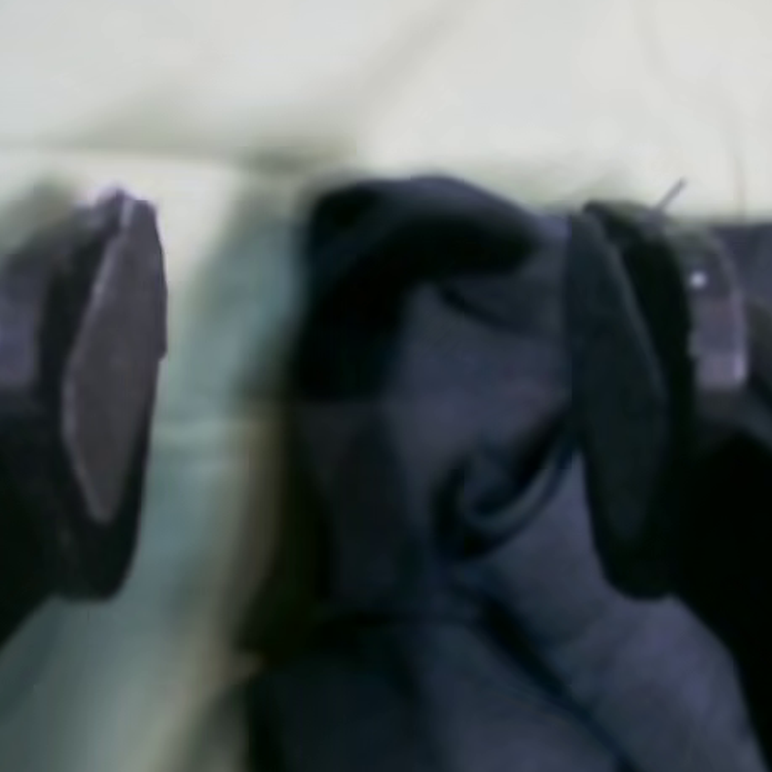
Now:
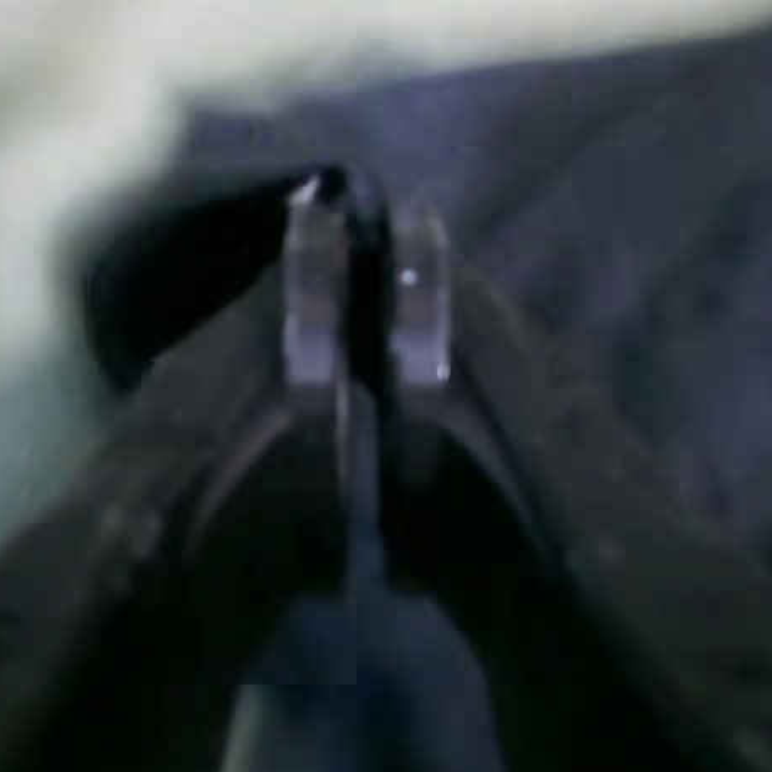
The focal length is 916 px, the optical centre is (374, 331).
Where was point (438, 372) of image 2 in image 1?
moved
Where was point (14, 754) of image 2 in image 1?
on the gripper
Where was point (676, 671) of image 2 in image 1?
on the gripper
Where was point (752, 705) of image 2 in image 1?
on the gripper
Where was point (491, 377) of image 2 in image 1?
on the gripper
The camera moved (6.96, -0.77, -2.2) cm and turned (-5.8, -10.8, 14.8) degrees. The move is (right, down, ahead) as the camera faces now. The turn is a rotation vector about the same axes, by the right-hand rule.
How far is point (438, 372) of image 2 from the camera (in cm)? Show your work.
Same point in image 1: it moved, so can't triangulate
Depth by eye: about 8.9 cm
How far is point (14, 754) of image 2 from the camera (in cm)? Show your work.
Same point in image 1: it moves with the camera, so can't triangulate
Depth by eye: about 5.4 cm
